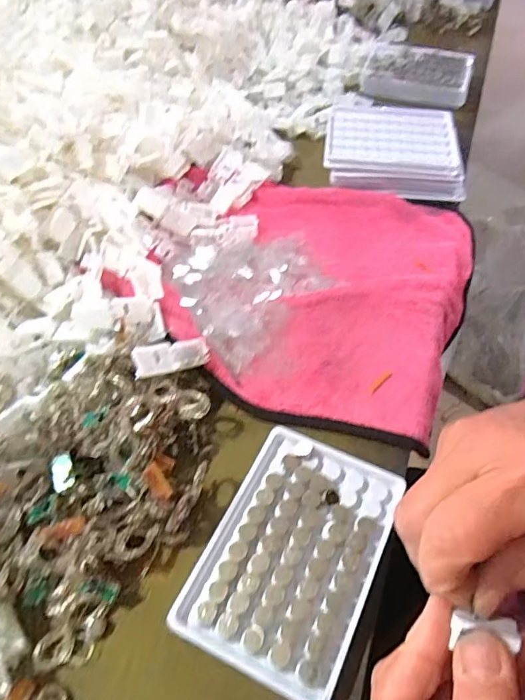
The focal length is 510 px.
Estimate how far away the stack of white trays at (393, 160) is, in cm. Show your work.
Edge pixels: (323, 151), (463, 163)
Physical size ≈ 14.8 cm
Apparent size = √((463 − 323)² + (163 − 151)²) = 141 px
Depth = focal length × physical size ÷ apparent size = 510 × 14.8 ÷ 141 = 53.5 cm
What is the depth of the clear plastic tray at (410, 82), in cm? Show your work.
Edge pixels: (364, 70), (470, 82)
Physical size ≈ 13.9 cm
Apparent size = √((470 − 364)² + (82 − 70)²) = 107 px
Depth = focal length × physical size ÷ apparent size = 510 × 13.9 ÷ 107 = 66.3 cm
